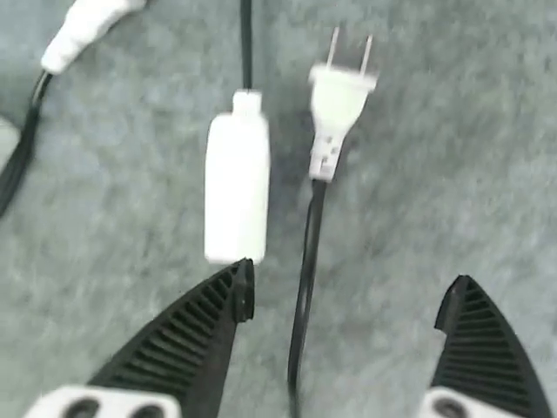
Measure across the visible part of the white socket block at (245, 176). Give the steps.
Real size ≈ 2.3 cm
Edge pixels: (204, 176), (269, 177)
Size in pixels = √((269 - 204)² + (177 - 176)²) = 65 px
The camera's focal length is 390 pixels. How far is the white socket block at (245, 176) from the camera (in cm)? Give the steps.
Distance = focal length · real size / size in pixels = 390 · 2.3 / 65 = 13.8 cm
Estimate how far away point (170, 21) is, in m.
0.15
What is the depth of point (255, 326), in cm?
18.2
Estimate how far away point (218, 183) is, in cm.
14.2
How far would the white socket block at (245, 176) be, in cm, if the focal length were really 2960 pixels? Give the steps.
Distance = focal length · real size / size in pixels = 2960 · 2.3 / 65 = 104.7 cm
